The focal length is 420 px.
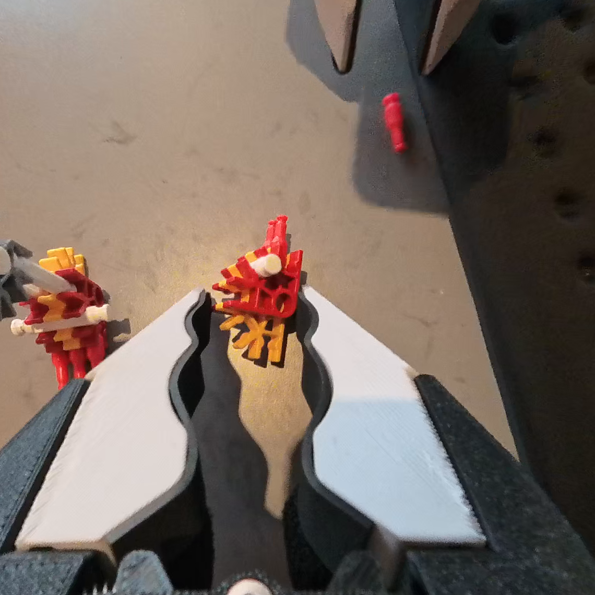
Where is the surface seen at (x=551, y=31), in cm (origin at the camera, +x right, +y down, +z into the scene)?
(8.5, -8.9, 16.3)

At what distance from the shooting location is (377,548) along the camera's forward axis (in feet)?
0.203

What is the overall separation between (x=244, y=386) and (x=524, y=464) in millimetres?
96

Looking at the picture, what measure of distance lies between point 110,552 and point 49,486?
17 millimetres

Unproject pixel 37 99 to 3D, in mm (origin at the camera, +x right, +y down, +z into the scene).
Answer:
(-109, -80, 172)

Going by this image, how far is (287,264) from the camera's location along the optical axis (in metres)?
0.140

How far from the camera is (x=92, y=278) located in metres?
0.155

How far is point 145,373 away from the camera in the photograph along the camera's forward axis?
0.297 ft

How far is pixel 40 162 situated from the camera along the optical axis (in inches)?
6.52

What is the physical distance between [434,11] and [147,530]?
163 millimetres

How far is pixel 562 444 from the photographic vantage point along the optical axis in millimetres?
129

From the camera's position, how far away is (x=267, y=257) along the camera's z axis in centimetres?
12.7

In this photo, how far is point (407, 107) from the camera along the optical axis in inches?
6.94

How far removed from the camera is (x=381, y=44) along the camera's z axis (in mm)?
183

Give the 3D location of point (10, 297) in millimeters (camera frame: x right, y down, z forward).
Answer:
(-77, 1, 105)
